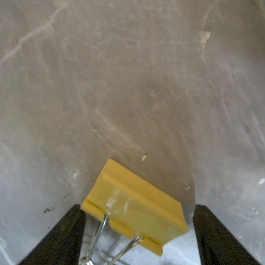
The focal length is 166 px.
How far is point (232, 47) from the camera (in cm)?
9.4
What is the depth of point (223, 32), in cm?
9.3
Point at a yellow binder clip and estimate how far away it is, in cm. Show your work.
Pixel: (133, 204)
Opposite edges: (83, 202), (162, 252)
Apparent span = sqrt((162 - 83)^2 + (252 - 202)^2) = 93 px
Physical span: about 5.2 cm
Distance from the camera = focal length * physical span / apparent span = 166 * 5.2 / 93 = 9.3 cm
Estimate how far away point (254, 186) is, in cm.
10.3
